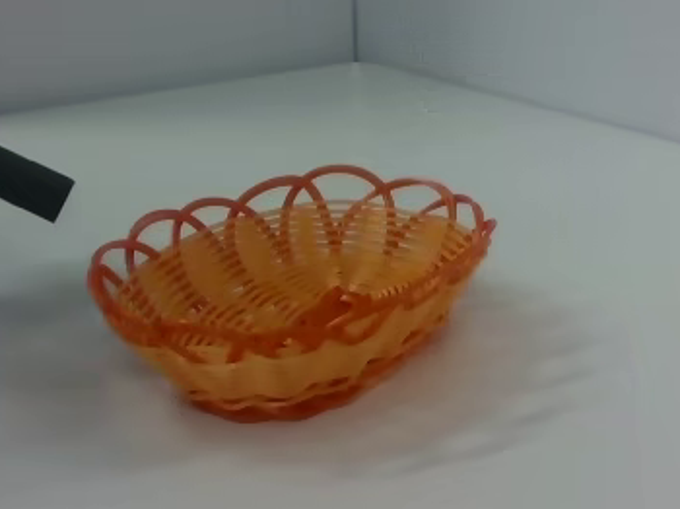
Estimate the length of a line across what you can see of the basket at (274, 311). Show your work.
Physical size ≈ 14.0 cm
Edges: (131, 343), (490, 242)
Apparent size = sqrt((490 - 131)^2 + (343 - 242)^2) = 373 px
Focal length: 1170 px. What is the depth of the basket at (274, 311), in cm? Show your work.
Depth = focal length * physical size / apparent size = 1170 * 14.0 / 373 = 43.9 cm
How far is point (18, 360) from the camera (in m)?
0.463
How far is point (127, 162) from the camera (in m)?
0.733
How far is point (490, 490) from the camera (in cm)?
35.6
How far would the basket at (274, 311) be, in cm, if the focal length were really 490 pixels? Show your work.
Depth = focal length * physical size / apparent size = 490 * 14.0 / 373 = 18.4 cm
